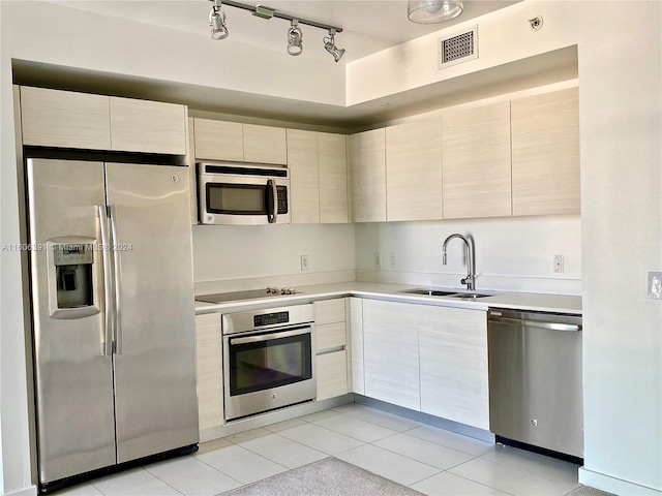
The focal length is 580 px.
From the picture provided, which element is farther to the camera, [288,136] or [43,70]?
[288,136]

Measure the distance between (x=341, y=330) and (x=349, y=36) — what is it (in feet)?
6.82

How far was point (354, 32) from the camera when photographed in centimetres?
357

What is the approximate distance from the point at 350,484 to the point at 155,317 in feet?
4.71

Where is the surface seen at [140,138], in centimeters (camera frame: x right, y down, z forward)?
(-111, -63, 335)

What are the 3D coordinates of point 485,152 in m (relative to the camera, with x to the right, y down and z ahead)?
(1.01, -0.62, 3.76)

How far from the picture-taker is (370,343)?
4.23m

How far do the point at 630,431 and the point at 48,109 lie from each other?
3.35m

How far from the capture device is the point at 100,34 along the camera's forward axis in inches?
124

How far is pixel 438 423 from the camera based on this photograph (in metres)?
3.92

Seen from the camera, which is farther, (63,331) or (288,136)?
(288,136)

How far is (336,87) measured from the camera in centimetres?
424

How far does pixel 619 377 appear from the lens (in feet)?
9.23

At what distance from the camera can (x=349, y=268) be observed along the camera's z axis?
518cm

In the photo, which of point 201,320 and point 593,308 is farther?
point 201,320

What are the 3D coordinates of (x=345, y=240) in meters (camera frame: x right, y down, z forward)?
(0.13, -0.07, 5.16)

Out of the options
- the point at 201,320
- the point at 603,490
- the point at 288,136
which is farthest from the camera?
the point at 288,136

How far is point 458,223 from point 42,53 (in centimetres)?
293

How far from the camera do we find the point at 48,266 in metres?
2.99

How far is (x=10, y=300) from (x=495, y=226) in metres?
3.05

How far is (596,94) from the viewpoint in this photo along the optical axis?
286cm

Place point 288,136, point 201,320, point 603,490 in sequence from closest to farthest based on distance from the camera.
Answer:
point 603,490
point 201,320
point 288,136

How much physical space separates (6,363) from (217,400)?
1286 millimetres
